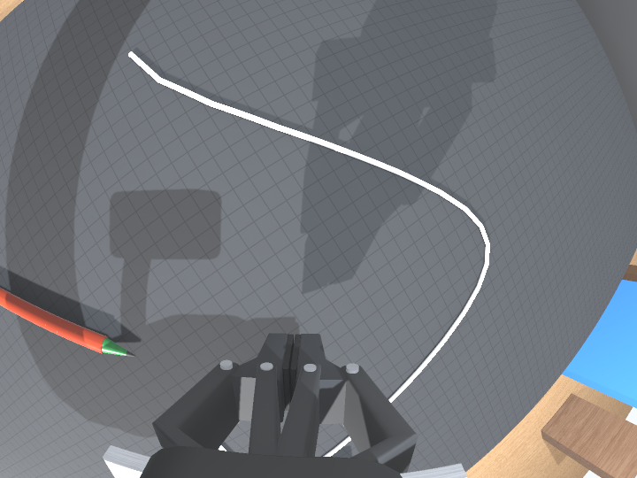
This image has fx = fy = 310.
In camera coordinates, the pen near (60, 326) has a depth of twelve centimetres.
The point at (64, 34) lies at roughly twelve centimetres from the camera.
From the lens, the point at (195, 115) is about fourteen centimetres away.
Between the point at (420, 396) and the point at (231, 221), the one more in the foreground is the point at (231, 221).
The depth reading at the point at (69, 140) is thirteen centimetres.
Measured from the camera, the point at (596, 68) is twenty-three centimetres away.
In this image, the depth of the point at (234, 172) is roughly fifteen centimetres.
